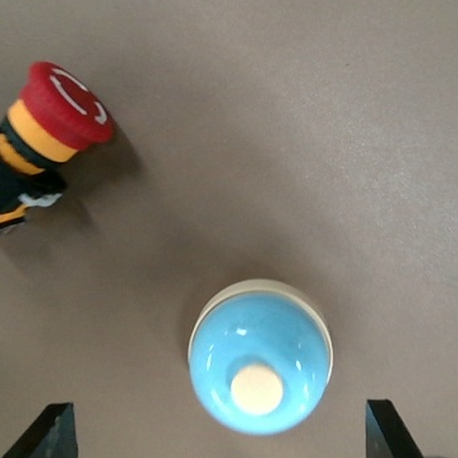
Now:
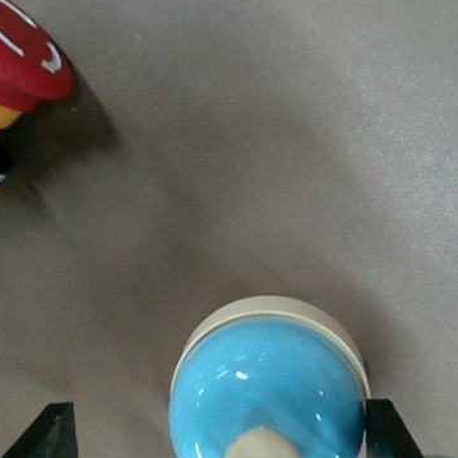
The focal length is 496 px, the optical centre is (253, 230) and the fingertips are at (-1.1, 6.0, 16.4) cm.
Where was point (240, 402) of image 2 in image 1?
[241, 349]
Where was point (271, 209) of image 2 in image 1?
[253, 217]
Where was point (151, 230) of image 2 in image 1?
[166, 232]
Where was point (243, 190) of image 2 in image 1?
[232, 203]
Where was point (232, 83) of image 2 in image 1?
[223, 129]
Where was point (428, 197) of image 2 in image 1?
[362, 207]
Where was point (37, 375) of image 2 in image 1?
[81, 340]
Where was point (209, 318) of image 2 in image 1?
[216, 296]
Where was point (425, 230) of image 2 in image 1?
[361, 231]
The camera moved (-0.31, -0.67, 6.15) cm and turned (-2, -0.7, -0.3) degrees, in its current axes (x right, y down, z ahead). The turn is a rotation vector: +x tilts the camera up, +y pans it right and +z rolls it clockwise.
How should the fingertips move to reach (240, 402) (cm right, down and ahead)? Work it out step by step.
Match in image 1: (241, 349)
Lens distortion: small
With the camera's turn undone = (241, 349) rotated by (2, 0.7, 0.3) degrees = (247, 331)
Shift in y = 331 - 402 = -71 px
Pixels from centre = 331 - 230 = 101 px
Depth = (focal length * move down - pixels from centre * move ahead) / shift = (496 * (-0.67) - 101 * 6.15) / (-71) = (-332.32 - 621.15) / (-71) = -953.47 / (-71) = 13.4 cm
Right of the camera = (x - centre x) * depth / focal length = (240 - 253) * 13.4 / 496 = -0.4 cm
Down from the camera = (y - centre y) * depth / focal length = (402 - 230) * 13.4 / 496 = 4.6 cm
Offset = (right, down, depth) - fingertips = (-0.4, 4.6, 13.4) - (-1.1, 6.0, 16.4) = (0.7, -1.4, -3.0) cm
Between the fingers? maybe
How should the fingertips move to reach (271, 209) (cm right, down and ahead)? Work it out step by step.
Match in image 1: (253, 217)
Lens distortion: small
With the camera's turn undone = (253, 217) rotated by (2, 0.7, 0.3) degrees = (259, 200)
Shift in x = 259 - 271 = -12 px
Pixels from centre = 259 - 253 = 6 px
Depth = (focal length * move right - pixels from centre * move ahead) / shift = (496 * (-0.31) - 6 * 6.15) / (-12) = (-153.76 - 36.9) / (-12) = -190.66 / (-12) = 15.9 cm
Right of the camera = (x - centre x) * depth / focal length = (271 - 253) * 15.9 / 496 = 0.6 cm
Down from the camera = (y - centre y) * depth / focal length = (209 - 230) * 15.9 / 496 = -0.7 cm
Offset = (right, down, depth) - fingertips = (0.6, -0.7, 15.9) - (-1.1, 6.0, 16.4) = (1.7, -6.7, -0.5) cm
Between the fingers? no
